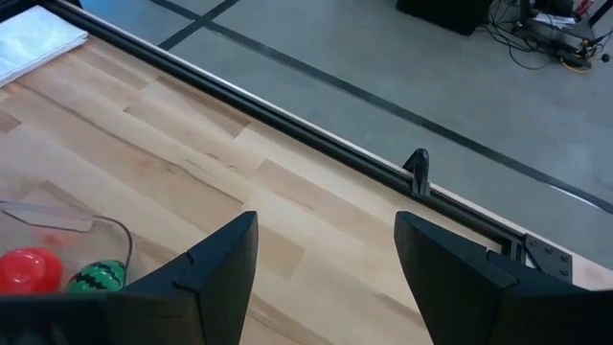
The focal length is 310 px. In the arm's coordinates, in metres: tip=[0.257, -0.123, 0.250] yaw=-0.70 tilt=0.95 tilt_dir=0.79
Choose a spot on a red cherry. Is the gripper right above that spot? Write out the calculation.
Red cherry: at (31, 264)
Spot straight below the gripper: (288, 324)
Error right in the image: about -0.245 m
Error up in the image: about 0.039 m
Image right, in the arm's axes = (cos(yaw), sin(yaw)) = (cos(-0.70), sin(-0.70)) = (0.765, -0.644)
Image up, in the arm's axes = (-sin(yaw), cos(yaw)) = (0.644, 0.765)
Move = error right * image right + error up * image up = -0.245 * (0.765, -0.644) + 0.039 * (0.644, 0.765) = (-0.162, 0.188) m
Target = tip + move = (0.257, -0.123) + (-0.162, 0.188) = (0.095, 0.065) m
Distance to move = sqrt((-0.162)^2 + 0.188^2) = 0.248 m
Lined up (within 0.02 m)? 0.248 >= 0.02, so no
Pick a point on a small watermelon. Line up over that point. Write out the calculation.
Small watermelon: at (101, 276)
Spot straight below the gripper: (288, 324)
Error right in the image: about -0.172 m
Error up in the image: about 0.027 m
Image right, in the arm's axes = (cos(yaw), sin(yaw)) = (cos(-0.70), sin(-0.70)) = (0.765, -0.644)
Image up, in the arm's axes = (-sin(yaw), cos(yaw)) = (0.644, 0.765)
Move = error right * image right + error up * image up = -0.172 * (0.765, -0.644) + 0.027 * (0.644, 0.765) = (-0.114, 0.131) m
Target = tip + move = (0.257, -0.123) + (-0.114, 0.131) = (0.143, 0.008) m
Distance to move = sqrt((-0.114)^2 + 0.131^2) = 0.174 m
Already lined up (within 0.02 m)? 0.174 >= 0.02, so no
